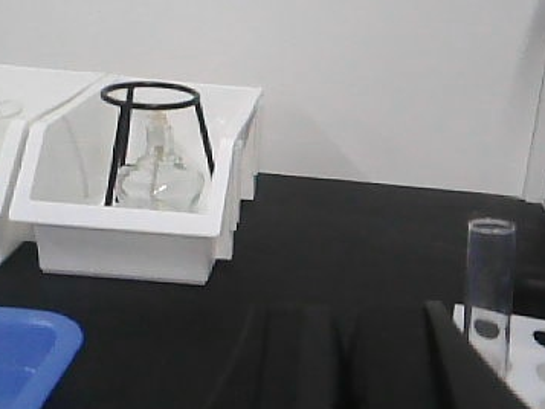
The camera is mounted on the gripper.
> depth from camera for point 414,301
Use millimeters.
582 millimeters
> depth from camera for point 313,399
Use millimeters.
89 millimeters
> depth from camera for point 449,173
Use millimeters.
803 millimeters
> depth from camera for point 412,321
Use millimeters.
107 millimeters
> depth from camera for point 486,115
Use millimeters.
775 millimeters
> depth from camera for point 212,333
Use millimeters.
529 millimeters
